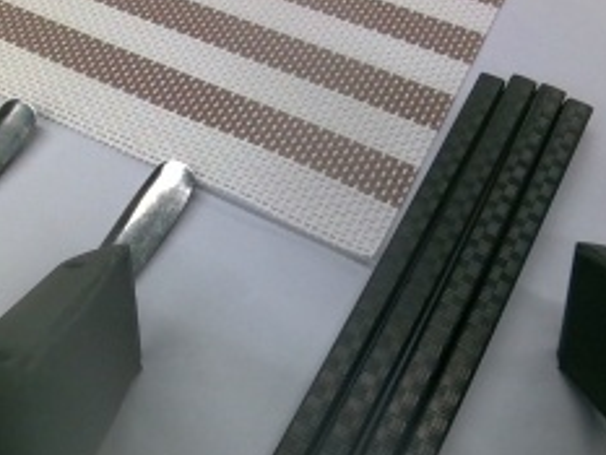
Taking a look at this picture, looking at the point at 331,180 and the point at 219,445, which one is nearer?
the point at 219,445

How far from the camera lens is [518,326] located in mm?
104

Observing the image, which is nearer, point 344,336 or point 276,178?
point 344,336

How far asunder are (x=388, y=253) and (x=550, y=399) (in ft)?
0.123

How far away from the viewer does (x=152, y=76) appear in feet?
0.445

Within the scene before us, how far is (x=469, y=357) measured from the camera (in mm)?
96

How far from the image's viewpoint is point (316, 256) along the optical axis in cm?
11.1

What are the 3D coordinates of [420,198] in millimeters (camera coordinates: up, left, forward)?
(6, -23, 112)

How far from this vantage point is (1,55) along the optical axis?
14.0cm

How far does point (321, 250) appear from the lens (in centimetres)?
11.2

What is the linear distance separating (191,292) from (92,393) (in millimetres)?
37

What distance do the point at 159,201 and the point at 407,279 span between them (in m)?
0.052

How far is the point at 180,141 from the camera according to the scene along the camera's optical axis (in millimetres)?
126

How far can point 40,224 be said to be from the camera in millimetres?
115

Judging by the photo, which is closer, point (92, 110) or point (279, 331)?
point (279, 331)

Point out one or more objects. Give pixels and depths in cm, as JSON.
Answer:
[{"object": "chopsticks", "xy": [425, 321], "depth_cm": 10.0}]

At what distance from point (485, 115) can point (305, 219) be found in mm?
45

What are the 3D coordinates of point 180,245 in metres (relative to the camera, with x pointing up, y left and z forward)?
(-0.004, 0.024, 0.113)
